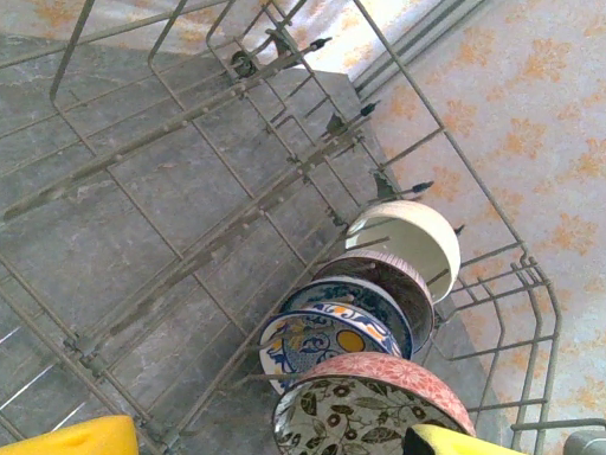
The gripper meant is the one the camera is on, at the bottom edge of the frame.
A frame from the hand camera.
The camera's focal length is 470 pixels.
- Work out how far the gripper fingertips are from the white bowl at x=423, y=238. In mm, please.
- 370mm
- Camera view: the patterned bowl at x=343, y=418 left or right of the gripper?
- right
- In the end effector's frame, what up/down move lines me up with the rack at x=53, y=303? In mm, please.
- down by 92mm
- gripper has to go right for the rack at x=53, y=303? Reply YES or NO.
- NO
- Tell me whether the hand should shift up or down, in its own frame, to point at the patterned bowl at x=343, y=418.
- down
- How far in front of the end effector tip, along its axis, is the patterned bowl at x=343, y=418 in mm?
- 166mm
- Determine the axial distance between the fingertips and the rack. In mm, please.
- 225mm
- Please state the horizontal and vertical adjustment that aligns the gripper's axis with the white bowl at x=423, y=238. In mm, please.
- right by 141mm; down by 81mm
